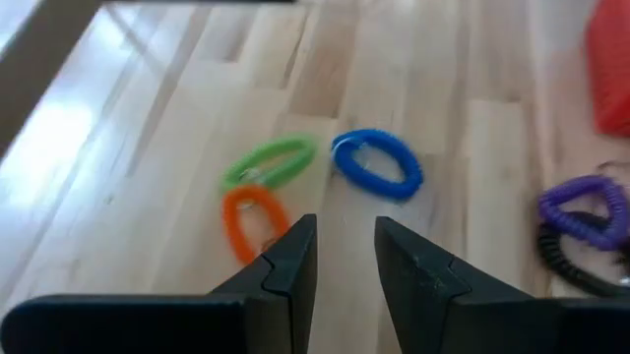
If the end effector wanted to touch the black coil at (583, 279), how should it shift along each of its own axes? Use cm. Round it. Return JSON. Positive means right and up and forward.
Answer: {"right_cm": 13, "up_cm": -5, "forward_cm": 4}
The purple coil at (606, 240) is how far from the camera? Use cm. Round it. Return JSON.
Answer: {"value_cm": 16}
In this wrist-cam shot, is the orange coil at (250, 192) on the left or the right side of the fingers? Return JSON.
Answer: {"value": "left"}
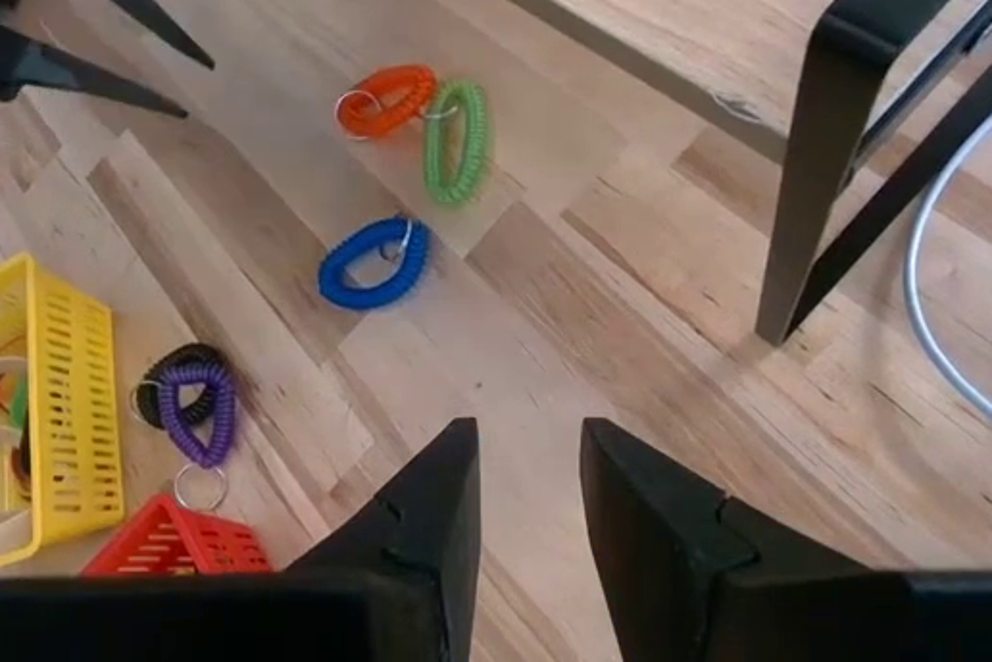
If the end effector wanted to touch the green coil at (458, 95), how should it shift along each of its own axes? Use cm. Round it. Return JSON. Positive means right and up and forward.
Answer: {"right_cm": -2, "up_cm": 6, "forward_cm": 24}
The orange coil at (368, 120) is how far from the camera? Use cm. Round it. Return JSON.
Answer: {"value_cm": 32}
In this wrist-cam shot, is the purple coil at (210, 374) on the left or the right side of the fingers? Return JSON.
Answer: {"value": "left"}
